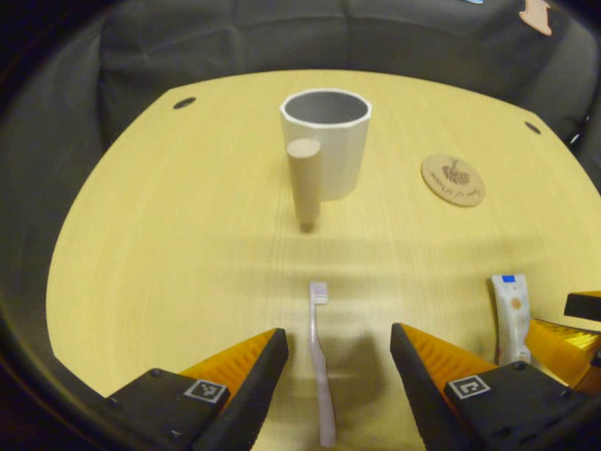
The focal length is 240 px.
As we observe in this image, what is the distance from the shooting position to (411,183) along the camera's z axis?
25.0cm

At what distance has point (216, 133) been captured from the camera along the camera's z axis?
1.060ft

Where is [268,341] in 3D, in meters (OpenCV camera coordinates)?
(-0.021, 0.078, 0.124)

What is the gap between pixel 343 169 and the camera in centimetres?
20.3

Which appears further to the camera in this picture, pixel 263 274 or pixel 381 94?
pixel 381 94

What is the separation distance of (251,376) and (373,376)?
0.12 meters

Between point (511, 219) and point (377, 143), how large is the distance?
217 mm

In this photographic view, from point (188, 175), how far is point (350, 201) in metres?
0.21

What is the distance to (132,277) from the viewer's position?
0.20 m

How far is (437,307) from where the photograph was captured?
17.1 centimetres

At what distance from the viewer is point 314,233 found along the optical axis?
0.728ft

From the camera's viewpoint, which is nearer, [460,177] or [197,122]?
[460,177]

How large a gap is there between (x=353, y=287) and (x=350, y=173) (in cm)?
12.0

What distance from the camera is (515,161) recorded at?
26.5 centimetres

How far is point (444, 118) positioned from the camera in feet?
1.08

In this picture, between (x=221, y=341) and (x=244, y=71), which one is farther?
(x=244, y=71)

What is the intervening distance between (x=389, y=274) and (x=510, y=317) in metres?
0.13

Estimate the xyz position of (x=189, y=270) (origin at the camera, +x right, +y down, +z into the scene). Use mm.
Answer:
(-108, 49, 207)

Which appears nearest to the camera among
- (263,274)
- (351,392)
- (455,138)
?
(351,392)

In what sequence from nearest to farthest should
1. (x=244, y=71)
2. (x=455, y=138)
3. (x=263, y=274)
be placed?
(x=263, y=274) < (x=455, y=138) < (x=244, y=71)

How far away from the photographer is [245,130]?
319 millimetres

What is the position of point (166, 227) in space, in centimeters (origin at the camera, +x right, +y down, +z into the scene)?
(-15.3, 0.3, 23.7)

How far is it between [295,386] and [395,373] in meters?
0.08
